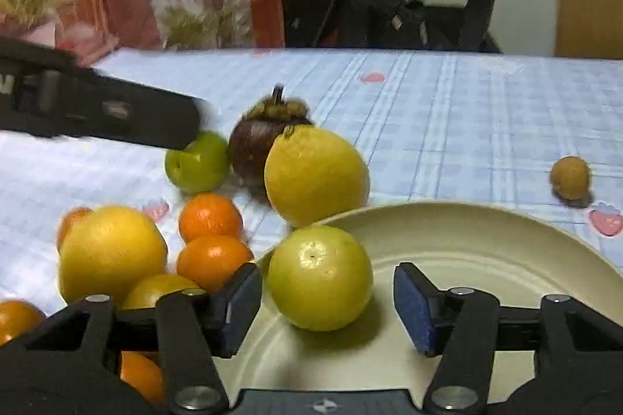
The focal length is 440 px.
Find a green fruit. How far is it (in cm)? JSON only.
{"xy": [199, 162], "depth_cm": 26.6}
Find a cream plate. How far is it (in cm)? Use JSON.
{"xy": [532, 252], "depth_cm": 18.6}
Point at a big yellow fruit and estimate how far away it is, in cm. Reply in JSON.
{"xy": [111, 254], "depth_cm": 18.1}
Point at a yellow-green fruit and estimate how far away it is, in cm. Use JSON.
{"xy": [320, 278], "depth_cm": 16.0}
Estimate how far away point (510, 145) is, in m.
0.29
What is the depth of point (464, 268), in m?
0.20
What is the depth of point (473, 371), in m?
0.06
